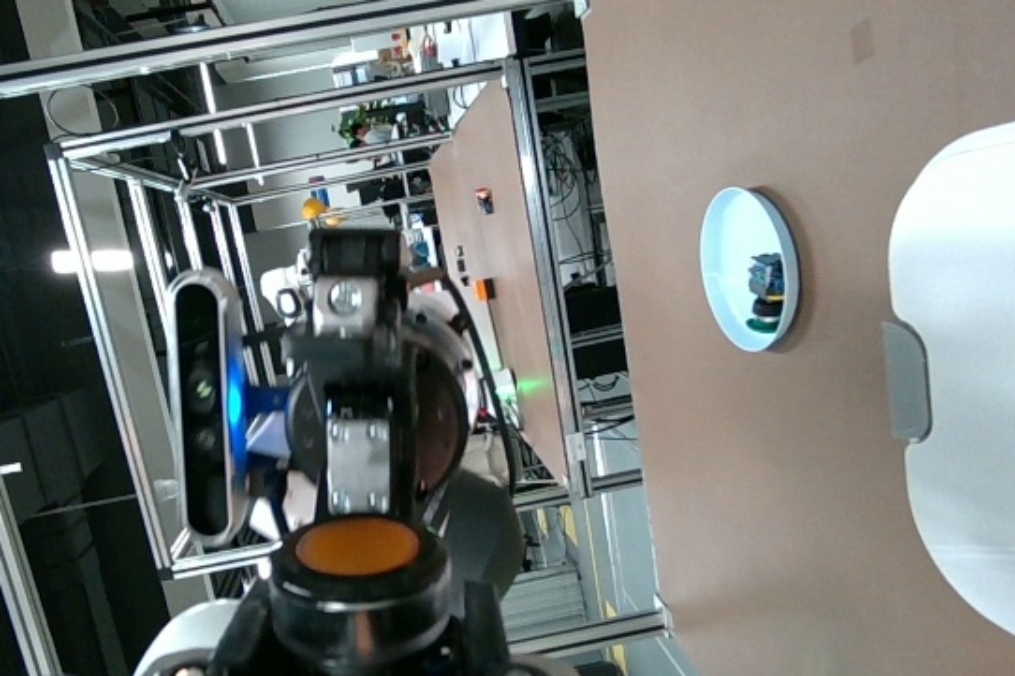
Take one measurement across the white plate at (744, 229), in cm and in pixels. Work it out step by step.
True size ~ 17.7 cm
Opposite edges: (750, 191), (750, 351)
Size in pixels = 351 - 191 = 160 px
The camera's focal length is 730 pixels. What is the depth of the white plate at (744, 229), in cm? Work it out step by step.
Depth = focal length * true size / size in pixels = 730 * 17.7 / 160 = 80.8 cm
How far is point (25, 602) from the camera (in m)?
1.303
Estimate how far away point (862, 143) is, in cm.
60.1
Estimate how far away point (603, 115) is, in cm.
120.1
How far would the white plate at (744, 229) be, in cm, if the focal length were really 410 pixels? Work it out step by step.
Depth = focal length * true size / size in pixels = 410 * 17.7 / 160 = 45.4 cm
